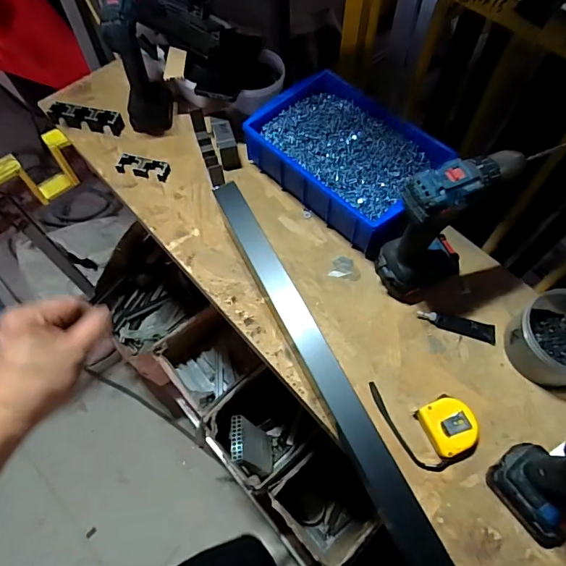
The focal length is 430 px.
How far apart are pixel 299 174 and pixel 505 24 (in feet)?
1.22

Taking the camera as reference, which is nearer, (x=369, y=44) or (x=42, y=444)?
(x=369, y=44)

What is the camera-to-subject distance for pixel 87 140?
81.4cm

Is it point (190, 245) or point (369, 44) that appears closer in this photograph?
point (190, 245)

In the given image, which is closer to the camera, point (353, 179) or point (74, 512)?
point (353, 179)

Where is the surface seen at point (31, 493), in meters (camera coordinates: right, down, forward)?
(-0.800, 0.668, 1.373)

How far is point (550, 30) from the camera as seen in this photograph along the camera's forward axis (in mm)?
596

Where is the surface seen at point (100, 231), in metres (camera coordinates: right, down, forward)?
(-0.659, -0.184, 1.557)

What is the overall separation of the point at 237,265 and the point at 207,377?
57.6 centimetres

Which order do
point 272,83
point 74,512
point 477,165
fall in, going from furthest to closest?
point 74,512 → point 272,83 → point 477,165

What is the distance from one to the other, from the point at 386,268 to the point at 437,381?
171mm

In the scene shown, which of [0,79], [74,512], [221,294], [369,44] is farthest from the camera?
[0,79]

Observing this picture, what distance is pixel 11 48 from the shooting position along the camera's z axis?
136.3cm

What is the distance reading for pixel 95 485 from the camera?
1400mm

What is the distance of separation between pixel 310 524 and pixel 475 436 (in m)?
0.80

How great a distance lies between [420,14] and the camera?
2.609 ft

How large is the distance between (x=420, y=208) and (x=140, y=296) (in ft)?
3.31

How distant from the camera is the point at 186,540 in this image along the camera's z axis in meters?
1.33

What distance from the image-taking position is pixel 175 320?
4.120 ft

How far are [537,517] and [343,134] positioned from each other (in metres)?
0.60

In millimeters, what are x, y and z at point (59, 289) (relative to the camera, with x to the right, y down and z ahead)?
(-714, 20, 1382)

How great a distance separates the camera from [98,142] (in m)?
0.81

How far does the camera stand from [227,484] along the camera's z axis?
1348 millimetres
